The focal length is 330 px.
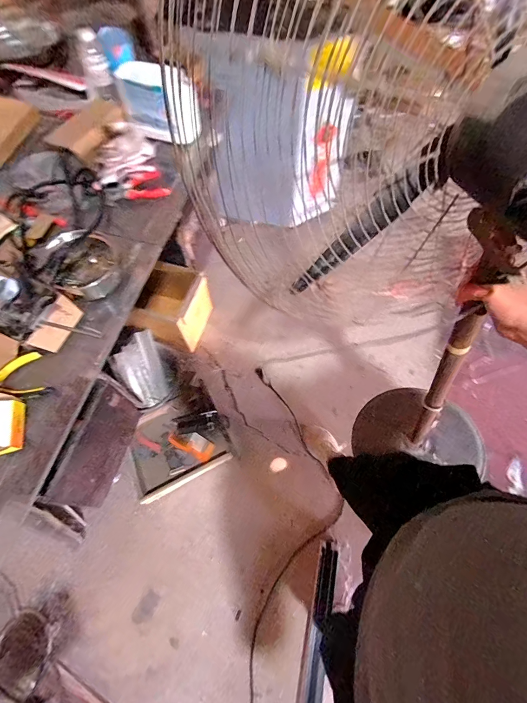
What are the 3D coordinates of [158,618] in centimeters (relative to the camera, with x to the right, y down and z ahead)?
(-39.0, 99.2, 122.4)

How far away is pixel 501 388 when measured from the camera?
5.122 ft

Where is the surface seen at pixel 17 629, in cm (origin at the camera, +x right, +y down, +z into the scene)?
(-86.8, 98.1, 116.4)

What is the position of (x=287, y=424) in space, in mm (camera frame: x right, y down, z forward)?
(107, 321, 1446)

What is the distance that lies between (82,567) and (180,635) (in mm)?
444

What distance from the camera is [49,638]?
1171mm

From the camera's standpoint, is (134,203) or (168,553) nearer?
(134,203)

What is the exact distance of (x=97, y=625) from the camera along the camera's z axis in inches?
47.45

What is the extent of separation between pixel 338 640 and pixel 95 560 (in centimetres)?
92.9

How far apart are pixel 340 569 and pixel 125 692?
85.0 centimetres

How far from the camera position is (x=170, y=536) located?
1.324 m

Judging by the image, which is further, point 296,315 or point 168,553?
point 296,315

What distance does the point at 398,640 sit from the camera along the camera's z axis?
15.63 inches

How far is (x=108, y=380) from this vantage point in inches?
40.65

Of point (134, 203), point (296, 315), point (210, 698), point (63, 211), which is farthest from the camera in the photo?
point (296, 315)

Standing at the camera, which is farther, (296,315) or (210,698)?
(296,315)

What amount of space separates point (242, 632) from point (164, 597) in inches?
12.54

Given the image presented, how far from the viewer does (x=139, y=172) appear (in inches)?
36.24

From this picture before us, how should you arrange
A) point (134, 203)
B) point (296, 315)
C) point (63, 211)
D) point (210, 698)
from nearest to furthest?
point (63, 211)
point (134, 203)
point (210, 698)
point (296, 315)

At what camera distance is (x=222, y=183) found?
139.5cm

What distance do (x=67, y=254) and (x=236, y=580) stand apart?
4.168 feet

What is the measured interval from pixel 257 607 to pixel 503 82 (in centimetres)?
156.4

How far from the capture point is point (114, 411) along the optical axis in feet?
3.592
